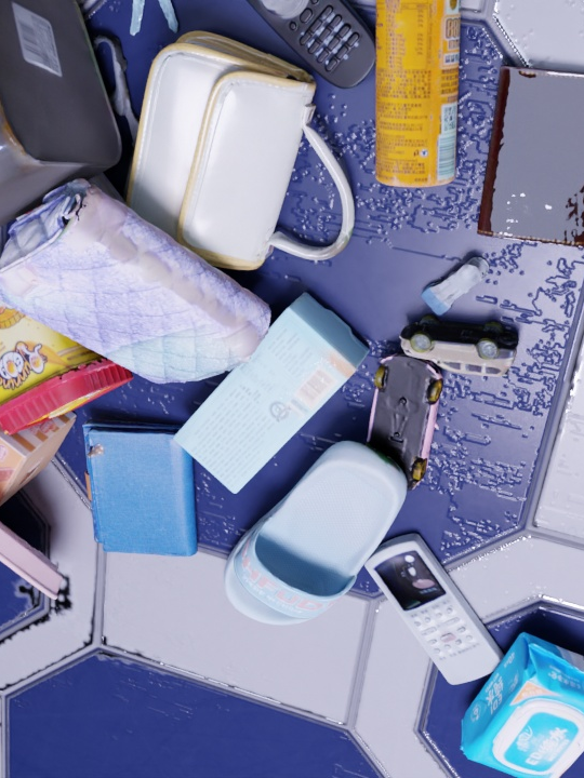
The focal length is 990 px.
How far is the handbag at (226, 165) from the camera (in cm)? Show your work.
Opposite edges: (227, 37), (227, 269)
True size ~ 17.8 cm
Size in pixels = 269 - 37 = 232 px
Depth = focal length * true size / size in pixels = 990 * 17.8 / 232 = 76.0 cm
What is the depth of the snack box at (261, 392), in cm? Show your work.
Opposite edges: (341, 318), (199, 464)
True size ~ 17.2 cm
Size in pixels = sqrt((341 - 199)**2 + (464 - 318)**2) = 204 px
Depth = focal length * true size / size in pixels = 990 * 17.2 / 204 = 83.5 cm
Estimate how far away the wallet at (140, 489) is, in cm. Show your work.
Opposite edges: (140, 425), (140, 553)
True size ~ 12.0 cm
Size in pixels = 553 - 425 = 128 px
Depth = focal length * true size / size in pixels = 990 * 12.0 / 128 = 92.8 cm
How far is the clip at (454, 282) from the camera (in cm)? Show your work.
Opposite edges: (427, 306), (485, 260)
True size ~ 5.7 cm
Size in pixels = sqrt((485 - 427)**2 + (306 - 260)**2) = 74 px
Depth = focal length * true size / size in pixels = 990 * 5.7 / 74 = 76.3 cm
